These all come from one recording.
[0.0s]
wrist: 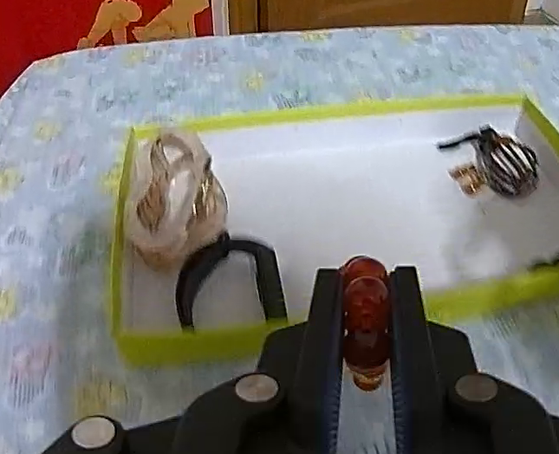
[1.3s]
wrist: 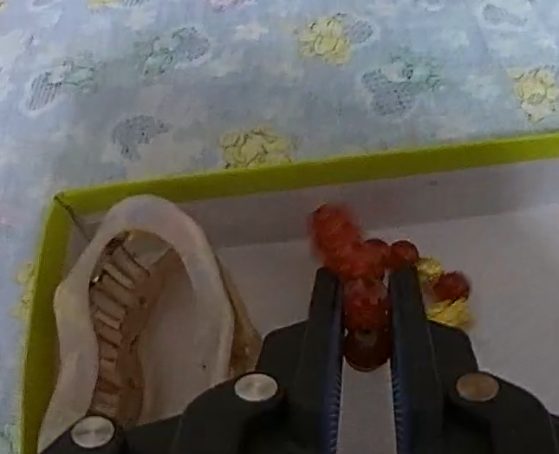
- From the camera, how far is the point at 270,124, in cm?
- Estimated at 19.3 centimetres.
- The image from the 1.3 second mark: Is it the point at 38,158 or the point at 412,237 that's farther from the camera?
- It would be the point at 38,158.
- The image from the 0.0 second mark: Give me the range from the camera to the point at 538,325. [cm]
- 25.9 centimetres from the camera.
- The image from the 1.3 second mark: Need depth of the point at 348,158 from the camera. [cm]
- I'd estimate 14.2 centimetres.
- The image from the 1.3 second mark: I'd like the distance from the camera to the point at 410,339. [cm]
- The camera is 9.2 centimetres from the point at 410,339.
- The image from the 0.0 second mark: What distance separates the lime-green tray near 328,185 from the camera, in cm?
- 33.4 centimetres, roughly.
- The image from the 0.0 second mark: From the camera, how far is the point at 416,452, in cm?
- Maybe 6.7 centimetres.
